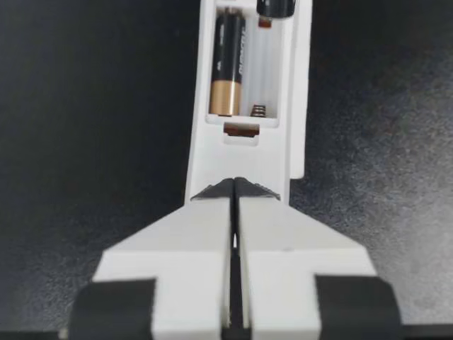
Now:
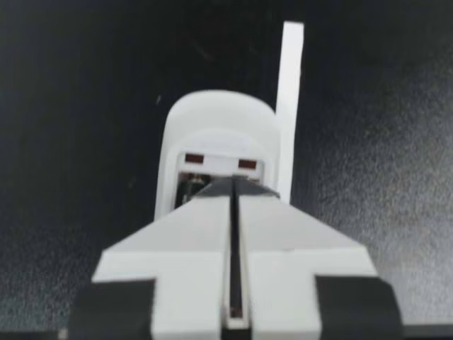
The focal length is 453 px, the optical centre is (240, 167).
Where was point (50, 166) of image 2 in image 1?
[109, 18]
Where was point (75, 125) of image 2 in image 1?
out of view
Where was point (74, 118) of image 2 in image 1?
out of view
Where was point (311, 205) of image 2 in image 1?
[328, 43]
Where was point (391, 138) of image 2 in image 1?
out of view
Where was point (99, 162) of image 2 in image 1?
[149, 13]
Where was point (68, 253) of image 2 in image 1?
[127, 87]
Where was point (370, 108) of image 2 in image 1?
out of view
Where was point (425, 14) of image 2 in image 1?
out of view
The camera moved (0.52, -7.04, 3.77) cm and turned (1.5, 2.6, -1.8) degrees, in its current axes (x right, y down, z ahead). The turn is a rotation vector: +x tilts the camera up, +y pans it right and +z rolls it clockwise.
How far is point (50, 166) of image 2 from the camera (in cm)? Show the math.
In image 1: (109, 18)
Lens distortion: small
With the camera's turn undone = (109, 18) rotated by (-1.5, -2.6, 1.8) degrees = (92, 25)
Disparity in y = 25 - 166 = -141 px
Pixels from centre = 25 - 167 = -142 px
Depth = (focal length * move down - pixels from centre * move ahead) / disparity = (453 * (-7.04) - (-142) * 3.77) / (-141) = (-3189.12 - (-535.34)) / (-141) = -2653.78 / (-141) = 18.8 cm
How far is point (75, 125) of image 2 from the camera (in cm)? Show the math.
In image 1: out of view, so can't triangulate
Depth by eye: about 18.9 cm
